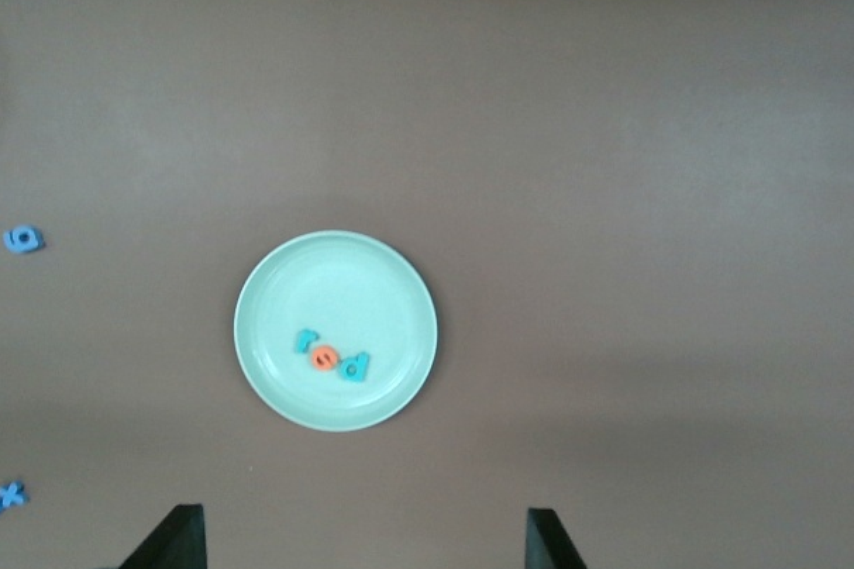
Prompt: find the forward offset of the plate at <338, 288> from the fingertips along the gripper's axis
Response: Roughly 390 millimetres.

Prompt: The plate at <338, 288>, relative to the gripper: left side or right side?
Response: Left.

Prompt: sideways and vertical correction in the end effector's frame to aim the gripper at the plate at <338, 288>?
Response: Left 53 millimetres, up 49 millimetres.

